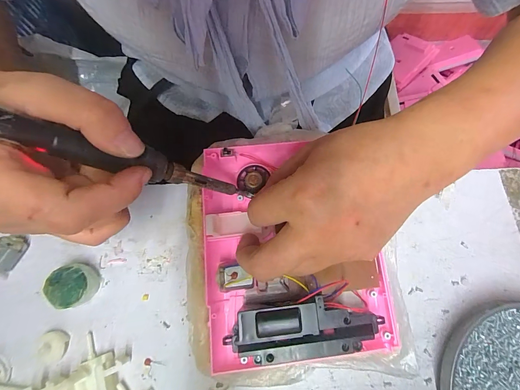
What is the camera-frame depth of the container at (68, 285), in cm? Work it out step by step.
Opposite edges: (43, 285), (100, 285)
Real span parallel to the image plane ≈ 4.6 cm
Apparent span = 100 - 43 = 57 px
Focal length ≈ 280 px
Distance from the camera = focal length × real span / apparent span = 280 × 4.6 / 57 = 22.6 cm
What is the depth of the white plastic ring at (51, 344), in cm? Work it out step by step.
Opposite edges: (54, 329), (54, 364)
Real span parallel to the image plane ≈ 2.7 cm
Apparent span = 364 - 329 = 35 px
Distance from the camera = focal length × real span / apparent span = 280 × 2.7 / 35 = 21.6 cm
